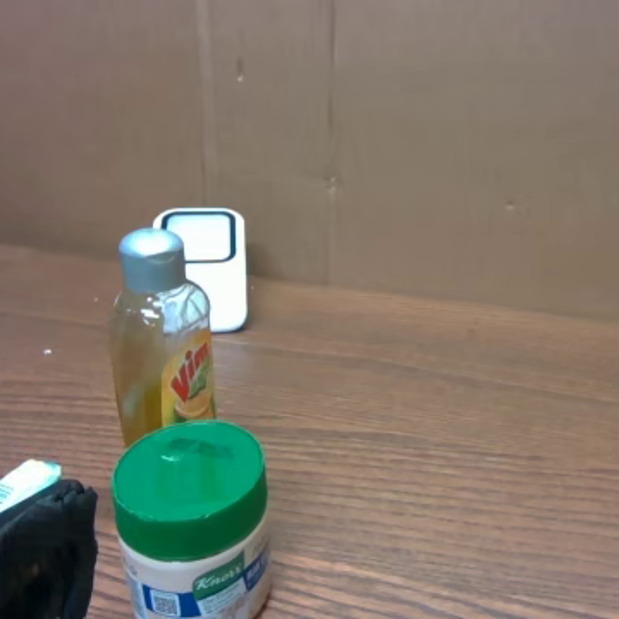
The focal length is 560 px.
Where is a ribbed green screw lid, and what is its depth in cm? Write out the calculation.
Position in the image: (191, 470)
Edges: (113, 499), (265, 483)
Size in pixels = √((265 - 113)² + (499 - 483)²) = 153 px
Real size ≈ 6.2 cm
Distance = focal length · real size / size in pixels = 560 · 6.2 / 153 = 22.7 cm
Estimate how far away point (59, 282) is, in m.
0.620
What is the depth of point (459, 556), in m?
0.316
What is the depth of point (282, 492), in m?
0.352
